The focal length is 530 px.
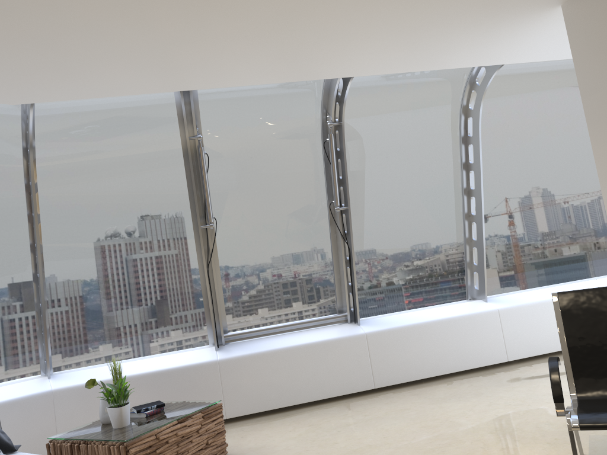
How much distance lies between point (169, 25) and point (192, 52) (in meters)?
0.39

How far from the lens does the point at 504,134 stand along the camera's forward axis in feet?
19.9

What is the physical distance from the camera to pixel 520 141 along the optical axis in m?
6.13

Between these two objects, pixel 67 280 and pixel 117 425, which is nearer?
pixel 117 425

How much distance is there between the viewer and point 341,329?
5.65m

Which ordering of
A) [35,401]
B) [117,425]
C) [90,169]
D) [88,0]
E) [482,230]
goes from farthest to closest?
[482,230]
[90,169]
[35,401]
[117,425]
[88,0]

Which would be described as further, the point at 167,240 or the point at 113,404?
the point at 167,240

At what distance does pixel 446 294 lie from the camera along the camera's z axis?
6.23 m

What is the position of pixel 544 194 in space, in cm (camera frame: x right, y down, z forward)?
(289, -39, 631)

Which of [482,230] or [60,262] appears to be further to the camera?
[482,230]

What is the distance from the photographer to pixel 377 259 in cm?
597

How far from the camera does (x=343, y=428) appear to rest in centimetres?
440

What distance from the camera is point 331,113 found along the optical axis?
17.5ft

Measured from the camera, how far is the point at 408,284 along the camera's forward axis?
6.11 meters

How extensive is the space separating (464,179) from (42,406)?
194 inches

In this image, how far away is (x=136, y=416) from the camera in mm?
4088

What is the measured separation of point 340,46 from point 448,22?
0.77 metres

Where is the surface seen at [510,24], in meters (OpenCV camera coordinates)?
(1.53, -1.51, 3.90)

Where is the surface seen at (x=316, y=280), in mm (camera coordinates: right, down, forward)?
(149, 591, 5859)

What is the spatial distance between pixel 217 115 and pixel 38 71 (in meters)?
1.97

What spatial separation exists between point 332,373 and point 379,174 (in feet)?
7.21

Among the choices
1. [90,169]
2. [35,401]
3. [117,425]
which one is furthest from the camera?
[90,169]

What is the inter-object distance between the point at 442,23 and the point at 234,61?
1.50m
